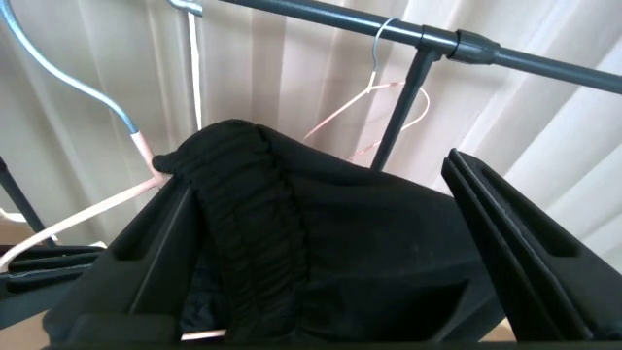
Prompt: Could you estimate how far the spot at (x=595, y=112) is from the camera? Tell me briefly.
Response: 0.629 m.

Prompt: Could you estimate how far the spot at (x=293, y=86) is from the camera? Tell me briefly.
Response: 0.708 m.

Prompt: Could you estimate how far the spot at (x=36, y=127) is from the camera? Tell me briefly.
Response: 0.837 m.

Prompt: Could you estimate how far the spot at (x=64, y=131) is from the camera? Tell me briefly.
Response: 0.844 m.

